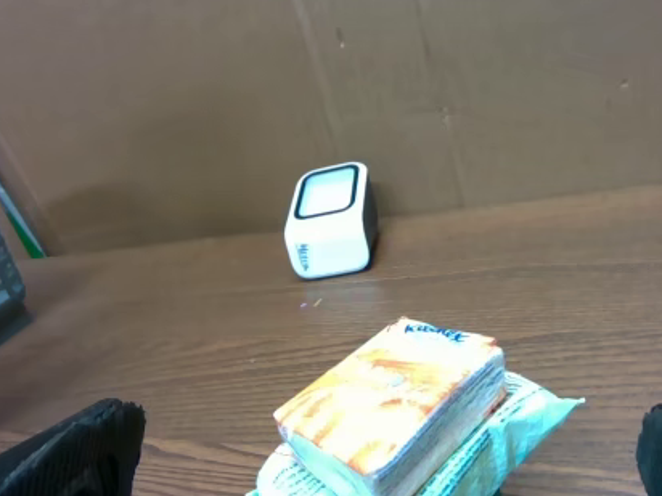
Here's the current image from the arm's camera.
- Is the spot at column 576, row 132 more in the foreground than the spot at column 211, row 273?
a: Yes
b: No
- a
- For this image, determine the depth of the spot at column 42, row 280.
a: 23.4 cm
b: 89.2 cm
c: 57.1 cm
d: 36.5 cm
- b
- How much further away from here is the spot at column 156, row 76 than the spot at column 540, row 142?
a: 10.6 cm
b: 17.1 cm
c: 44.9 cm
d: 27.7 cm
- b
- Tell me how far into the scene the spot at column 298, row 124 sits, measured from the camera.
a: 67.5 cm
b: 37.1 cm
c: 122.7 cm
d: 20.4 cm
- a
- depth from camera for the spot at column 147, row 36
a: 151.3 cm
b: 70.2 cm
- b
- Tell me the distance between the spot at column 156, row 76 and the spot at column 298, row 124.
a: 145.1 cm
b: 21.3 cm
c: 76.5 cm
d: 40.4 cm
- b
